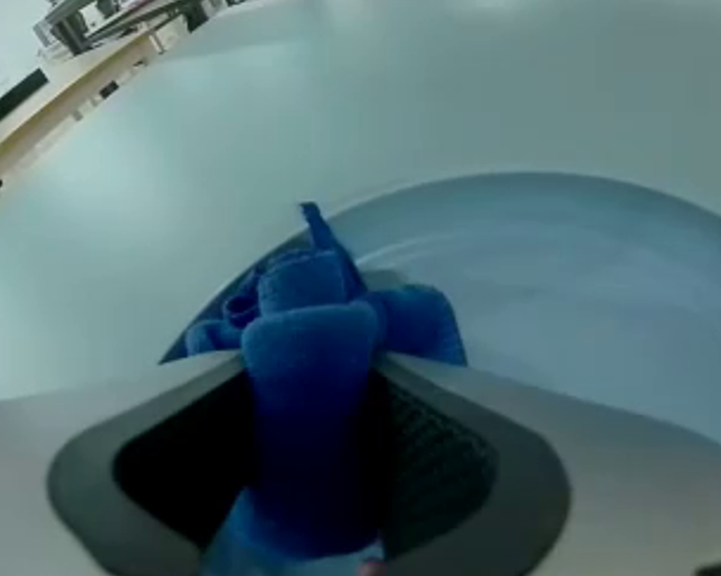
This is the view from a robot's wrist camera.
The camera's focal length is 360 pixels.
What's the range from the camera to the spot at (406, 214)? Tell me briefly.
In this image, the depth of the spot at (406, 214) is roughly 14.9 centimeters.
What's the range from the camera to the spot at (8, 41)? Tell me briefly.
In this image, the depth of the spot at (8, 41) is roughly 269.4 centimeters.
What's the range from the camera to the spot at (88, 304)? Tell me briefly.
In this image, the depth of the spot at (88, 304) is roughly 20.6 centimeters.
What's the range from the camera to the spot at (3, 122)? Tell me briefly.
In this image, the depth of the spot at (3, 122) is roughly 78.1 centimeters.
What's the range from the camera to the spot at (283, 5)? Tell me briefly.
In this image, the depth of the spot at (283, 5) is roughly 48.4 centimeters.
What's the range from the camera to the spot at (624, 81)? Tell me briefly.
In this image, the depth of the spot at (624, 81) is roughly 19.4 centimeters.
